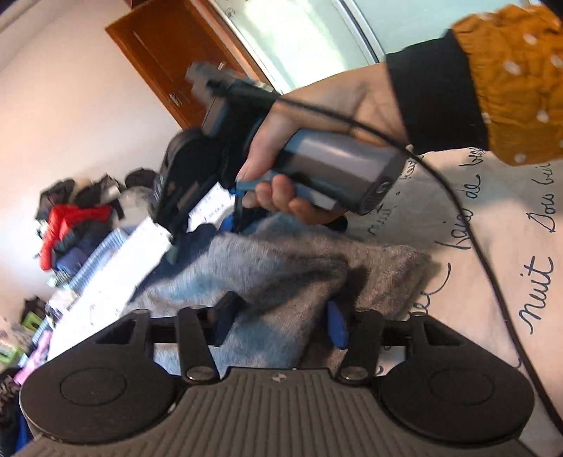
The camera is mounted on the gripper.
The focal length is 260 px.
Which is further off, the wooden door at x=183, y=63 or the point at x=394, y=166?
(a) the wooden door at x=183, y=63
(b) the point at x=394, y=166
a
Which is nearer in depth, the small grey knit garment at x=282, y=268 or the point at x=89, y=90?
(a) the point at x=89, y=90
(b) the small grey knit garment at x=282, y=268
b
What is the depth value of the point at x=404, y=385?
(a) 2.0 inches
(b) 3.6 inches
a
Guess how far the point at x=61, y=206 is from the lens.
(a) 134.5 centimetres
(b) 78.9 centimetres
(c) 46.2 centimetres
a
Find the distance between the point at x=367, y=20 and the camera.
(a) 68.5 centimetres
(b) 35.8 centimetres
a
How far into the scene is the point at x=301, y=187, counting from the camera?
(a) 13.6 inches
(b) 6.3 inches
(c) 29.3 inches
b
